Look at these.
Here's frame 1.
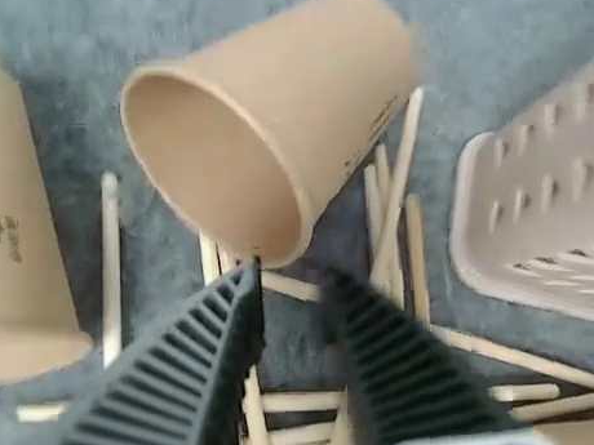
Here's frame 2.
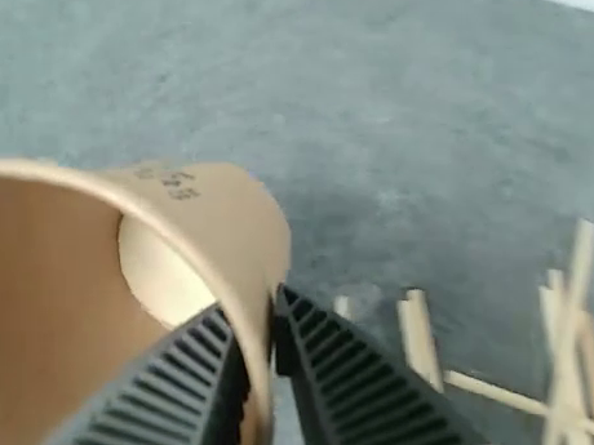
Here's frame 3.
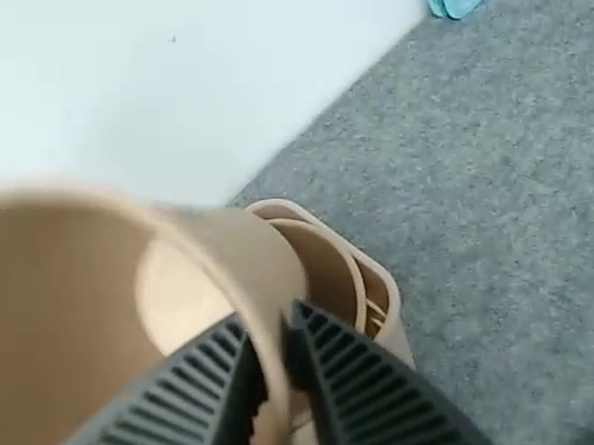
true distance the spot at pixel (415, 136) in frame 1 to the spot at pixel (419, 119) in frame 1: 10 mm
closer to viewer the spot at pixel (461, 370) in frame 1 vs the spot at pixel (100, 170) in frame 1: The spot at pixel (461, 370) in frame 1
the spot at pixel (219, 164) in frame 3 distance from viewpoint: 434 mm
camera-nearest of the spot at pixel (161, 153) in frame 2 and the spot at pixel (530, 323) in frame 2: The spot at pixel (530, 323) in frame 2
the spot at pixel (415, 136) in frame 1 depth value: 254 mm
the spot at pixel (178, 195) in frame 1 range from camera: 200 mm
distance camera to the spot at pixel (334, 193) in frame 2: 291 mm
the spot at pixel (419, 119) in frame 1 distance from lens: 258 mm
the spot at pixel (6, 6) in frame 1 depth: 240 mm
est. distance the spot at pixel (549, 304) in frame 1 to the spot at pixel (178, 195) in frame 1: 151 mm
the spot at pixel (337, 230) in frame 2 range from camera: 282 mm
